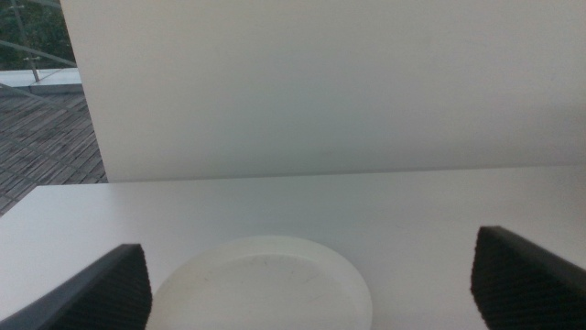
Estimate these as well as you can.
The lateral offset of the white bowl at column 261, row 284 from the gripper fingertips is 0.03 m to the left.
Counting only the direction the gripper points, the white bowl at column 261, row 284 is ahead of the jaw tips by 0.22 m.
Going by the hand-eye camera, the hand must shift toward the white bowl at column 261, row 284 down.
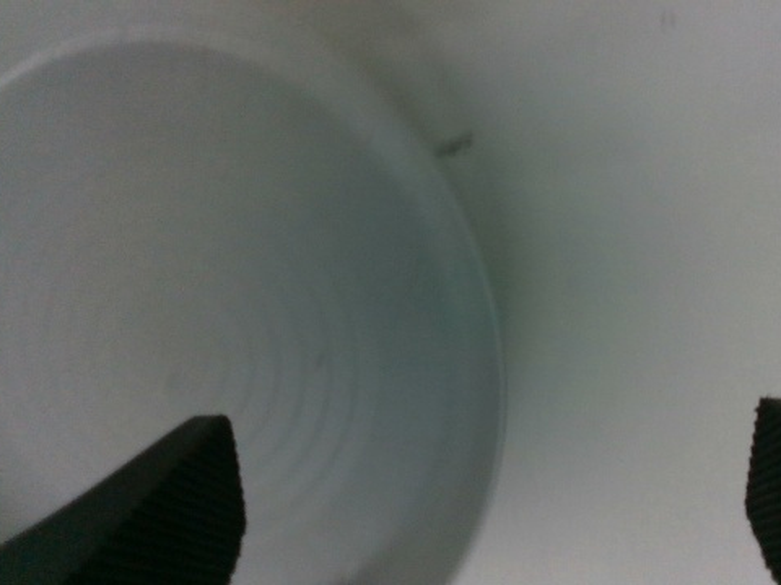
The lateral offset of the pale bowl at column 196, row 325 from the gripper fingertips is 0.08 m to the left.
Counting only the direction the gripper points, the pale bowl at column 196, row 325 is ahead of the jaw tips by 0.08 m.
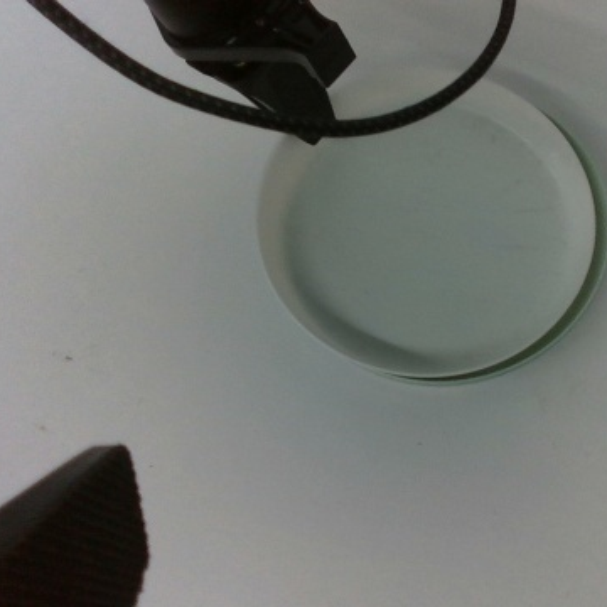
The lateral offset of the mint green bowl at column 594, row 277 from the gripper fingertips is 0.09 m to the right.
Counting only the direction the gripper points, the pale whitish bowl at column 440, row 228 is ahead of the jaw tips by 0.33 m.
